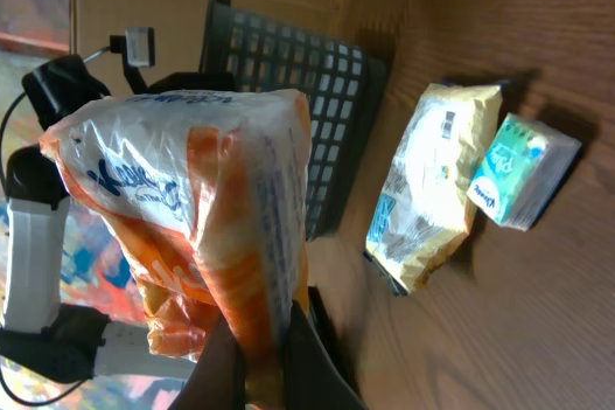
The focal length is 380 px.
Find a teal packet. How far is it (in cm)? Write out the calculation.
Location: (529, 158)
Endpoints: (494, 219), (546, 125)
Size in pixels = sqrt((546 - 494)^2 + (219 - 125)^2) = 107 px
Actual size ≈ 7.5 cm
Distance from the camera = focal length * actual size / size in pixels = 380 * 7.5 / 107 = 26.6 cm
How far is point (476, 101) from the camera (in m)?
0.310
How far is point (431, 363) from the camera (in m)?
0.380
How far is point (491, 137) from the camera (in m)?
0.319
